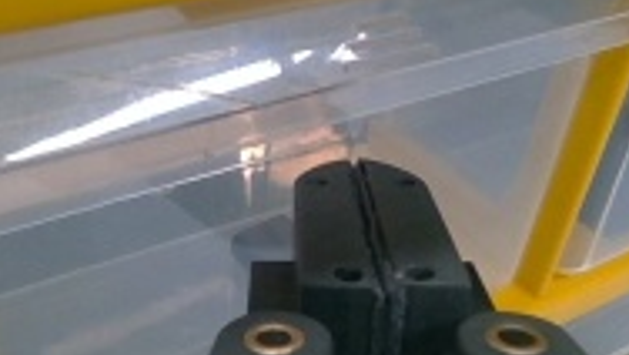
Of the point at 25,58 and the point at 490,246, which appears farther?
the point at 490,246

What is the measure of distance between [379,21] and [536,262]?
0.264ft

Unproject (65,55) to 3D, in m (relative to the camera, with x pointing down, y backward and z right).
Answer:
(-0.012, -0.073, -0.025)

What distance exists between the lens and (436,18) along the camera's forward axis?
3.74 inches

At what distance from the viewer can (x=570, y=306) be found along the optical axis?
16.5 cm

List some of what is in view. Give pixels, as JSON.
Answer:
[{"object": "transparent drawer", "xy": [205, 195]}]

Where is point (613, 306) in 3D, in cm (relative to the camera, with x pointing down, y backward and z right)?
(3.1, -17.8, 7.2)

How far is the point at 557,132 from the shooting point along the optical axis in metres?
0.14

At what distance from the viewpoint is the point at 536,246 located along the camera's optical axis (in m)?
0.15

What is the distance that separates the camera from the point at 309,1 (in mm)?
84

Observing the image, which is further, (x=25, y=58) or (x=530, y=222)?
(x=530, y=222)

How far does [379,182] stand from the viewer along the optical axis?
10.4cm

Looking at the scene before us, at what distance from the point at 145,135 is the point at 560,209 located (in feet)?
0.28

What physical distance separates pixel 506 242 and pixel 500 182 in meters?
0.02

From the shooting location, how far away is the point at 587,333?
0.18 metres

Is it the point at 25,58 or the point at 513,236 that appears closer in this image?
the point at 25,58

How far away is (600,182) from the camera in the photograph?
153 millimetres

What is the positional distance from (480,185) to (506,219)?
0.01 meters
